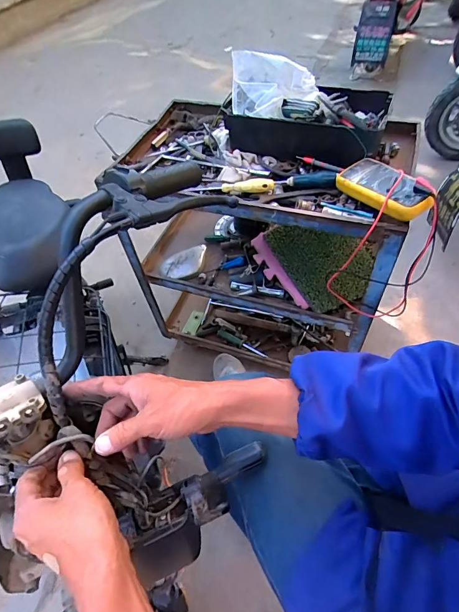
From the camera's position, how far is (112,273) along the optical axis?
4.440 feet

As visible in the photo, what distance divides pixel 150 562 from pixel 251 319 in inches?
34.48

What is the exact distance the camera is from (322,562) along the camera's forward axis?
399 mm

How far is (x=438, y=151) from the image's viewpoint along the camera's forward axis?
179.5 centimetres

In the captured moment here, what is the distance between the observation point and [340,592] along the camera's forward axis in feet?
1.25

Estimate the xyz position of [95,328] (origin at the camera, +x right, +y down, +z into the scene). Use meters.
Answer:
(-0.345, 0.057, 0.929)

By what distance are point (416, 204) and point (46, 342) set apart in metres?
0.59

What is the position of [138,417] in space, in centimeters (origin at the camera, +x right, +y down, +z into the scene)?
(-9.1, 11.1, 36.3)

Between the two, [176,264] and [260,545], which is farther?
[176,264]

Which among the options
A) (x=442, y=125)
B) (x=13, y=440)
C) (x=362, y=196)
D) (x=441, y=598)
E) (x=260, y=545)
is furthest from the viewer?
(x=442, y=125)

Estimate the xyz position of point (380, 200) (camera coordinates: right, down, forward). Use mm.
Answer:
(266, -185, 628)

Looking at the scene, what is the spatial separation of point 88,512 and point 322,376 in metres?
0.25

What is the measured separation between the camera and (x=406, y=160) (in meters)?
0.79

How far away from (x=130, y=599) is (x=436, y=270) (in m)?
1.42

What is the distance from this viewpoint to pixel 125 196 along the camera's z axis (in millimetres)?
389

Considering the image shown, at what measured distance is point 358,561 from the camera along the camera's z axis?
400mm

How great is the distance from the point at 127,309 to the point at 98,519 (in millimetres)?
1107

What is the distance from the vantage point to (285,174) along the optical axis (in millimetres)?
749

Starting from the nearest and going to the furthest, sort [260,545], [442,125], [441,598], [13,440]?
[441,598] → [13,440] → [260,545] → [442,125]

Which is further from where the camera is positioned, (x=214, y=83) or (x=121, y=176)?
(x=214, y=83)

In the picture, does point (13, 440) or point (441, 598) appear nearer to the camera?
point (441, 598)

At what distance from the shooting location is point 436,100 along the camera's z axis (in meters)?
1.71

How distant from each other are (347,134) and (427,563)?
0.69 metres
